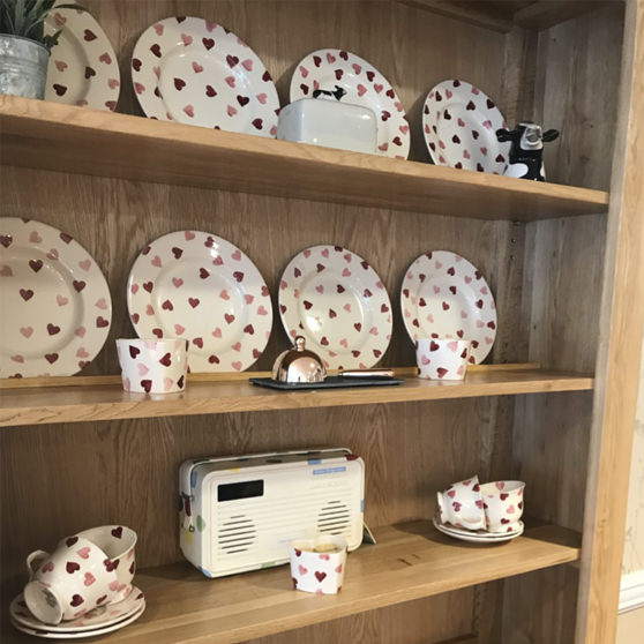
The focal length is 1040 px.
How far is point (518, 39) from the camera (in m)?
1.923
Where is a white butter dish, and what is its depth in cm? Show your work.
Pixel: (329, 125)
Endpoints: (279, 117), (376, 132)
Size in pixels = √((376 - 279)² + (132 - 117)²) = 98 px
Real size ≈ 14.2 cm
Depth = focal length × real size / size in pixels = 1040 × 14.2 / 98 = 150.7 cm
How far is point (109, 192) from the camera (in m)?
1.552
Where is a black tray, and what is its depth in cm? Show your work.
Pixel: (327, 383)
Endpoints: (253, 383), (404, 381)
Size in pixels = √((404 - 253)² + (383 - 381)²) = 151 px
Real size ≈ 22.3 cm
Depth = focal length × real size / size in pixels = 1040 × 22.3 / 151 = 153.6 cm
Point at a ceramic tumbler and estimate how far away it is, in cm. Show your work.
Pixel: (154, 365)
Endpoints: (119, 361), (187, 367)
Size in pixels = √((187 - 119)² + (367 - 361)²) = 68 px
Real size ≈ 9.2 cm
Depth = focal length × real size / size in pixels = 1040 × 9.2 / 68 = 140.7 cm
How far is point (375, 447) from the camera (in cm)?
180.8
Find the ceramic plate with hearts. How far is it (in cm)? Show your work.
Pixel: (203, 77)
Endpoints: (135, 45), (277, 113)
Size in pixels = √((277 - 135)² + (113 - 45)²) = 157 px
Real size ≈ 24.2 cm
Depth = focal length × real size / size in pixels = 1040 × 24.2 / 157 = 160.3 cm
